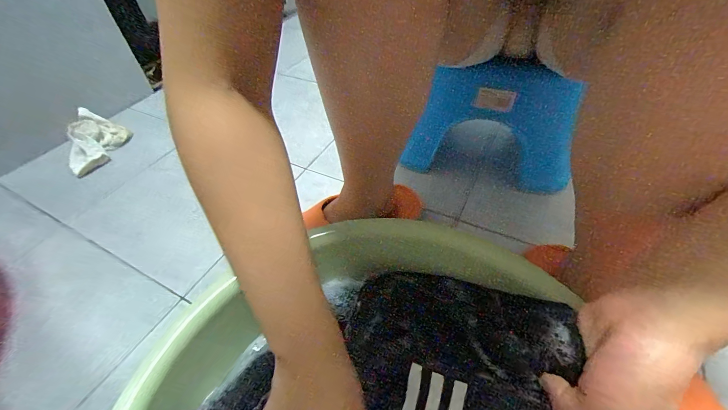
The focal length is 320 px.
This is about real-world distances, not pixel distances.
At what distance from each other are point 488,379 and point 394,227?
0.510ft

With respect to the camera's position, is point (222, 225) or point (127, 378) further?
point (127, 378)

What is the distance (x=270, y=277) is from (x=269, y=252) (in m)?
0.019

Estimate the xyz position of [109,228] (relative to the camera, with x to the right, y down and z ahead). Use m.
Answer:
(-0.510, 0.047, 0.645)

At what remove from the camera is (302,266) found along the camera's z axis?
0.249 meters

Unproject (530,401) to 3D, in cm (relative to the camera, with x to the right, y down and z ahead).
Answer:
(12.2, 14.4, 23.6)

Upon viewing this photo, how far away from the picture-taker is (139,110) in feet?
2.774

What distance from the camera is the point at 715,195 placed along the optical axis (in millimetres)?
201

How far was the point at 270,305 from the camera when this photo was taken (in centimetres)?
24.1

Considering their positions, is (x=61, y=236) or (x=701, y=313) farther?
(x=61, y=236)

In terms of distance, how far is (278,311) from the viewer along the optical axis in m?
0.243

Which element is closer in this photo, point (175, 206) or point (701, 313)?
point (701, 313)

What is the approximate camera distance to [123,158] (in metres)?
0.693

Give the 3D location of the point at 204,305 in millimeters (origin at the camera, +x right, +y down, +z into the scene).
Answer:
(-144, 91, 292)

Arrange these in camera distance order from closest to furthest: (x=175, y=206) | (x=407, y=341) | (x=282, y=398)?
(x=282, y=398)
(x=407, y=341)
(x=175, y=206)

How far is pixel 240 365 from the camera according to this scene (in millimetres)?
307

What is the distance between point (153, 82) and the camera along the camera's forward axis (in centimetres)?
87.7

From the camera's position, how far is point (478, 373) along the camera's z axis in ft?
0.870

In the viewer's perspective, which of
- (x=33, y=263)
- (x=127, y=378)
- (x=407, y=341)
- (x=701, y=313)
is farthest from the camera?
(x=33, y=263)

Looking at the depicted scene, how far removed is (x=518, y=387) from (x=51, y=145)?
1030 millimetres

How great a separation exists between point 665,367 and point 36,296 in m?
0.741

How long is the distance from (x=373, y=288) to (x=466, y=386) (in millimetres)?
115

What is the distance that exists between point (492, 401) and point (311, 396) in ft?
0.465
